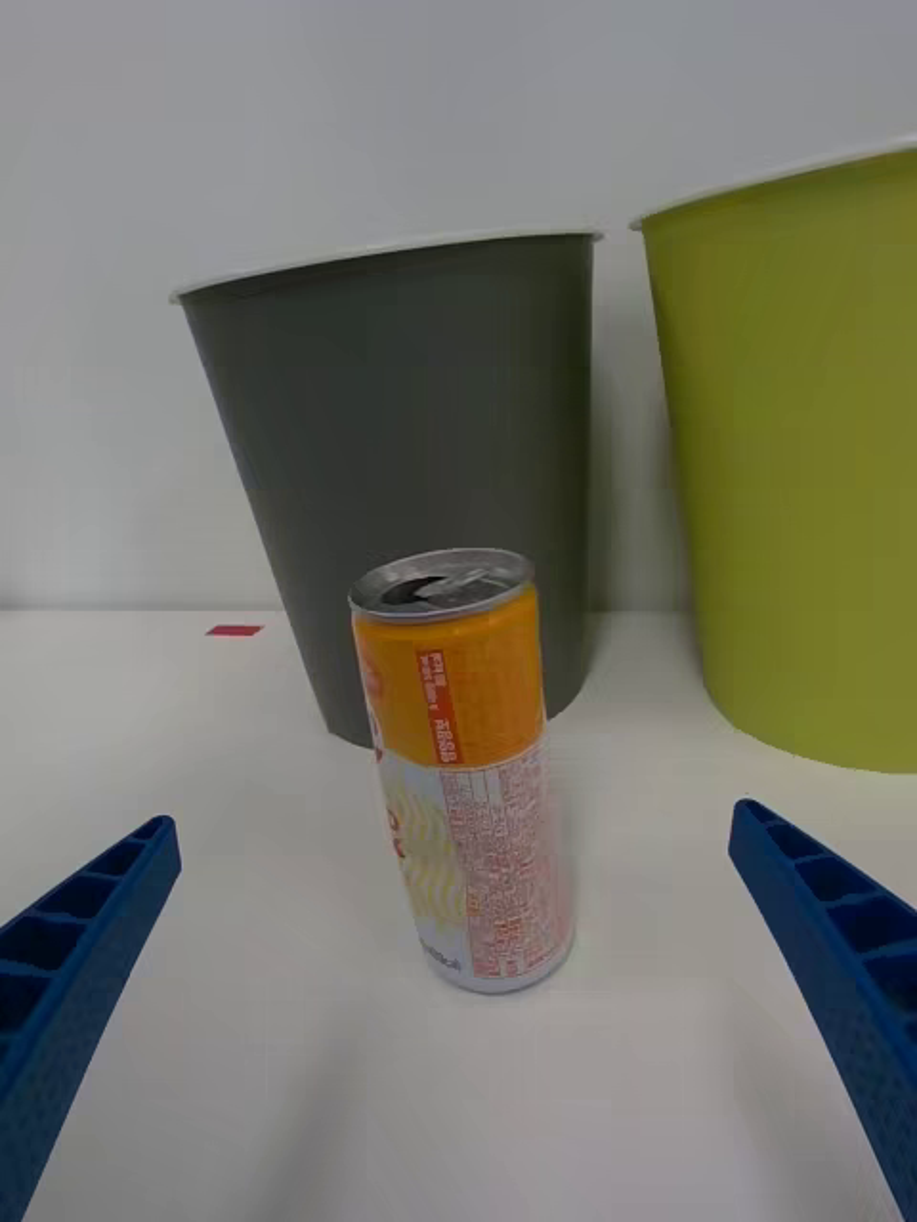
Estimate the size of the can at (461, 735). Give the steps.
Actual size ≈ 14.0 cm
Opposite edges: (437, 553), (495, 992)
Size in the image = √((495 - 437)² + (992 - 553)²) = 443 px
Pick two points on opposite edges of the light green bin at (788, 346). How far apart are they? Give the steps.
Actual size ≈ 22.8 cm
Opposite edges: (778, 180), (778, 745)
Size in the image = 745 - 180 = 565 px
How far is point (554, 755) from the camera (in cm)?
36.3
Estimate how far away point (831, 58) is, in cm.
36.0
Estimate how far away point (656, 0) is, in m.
0.38
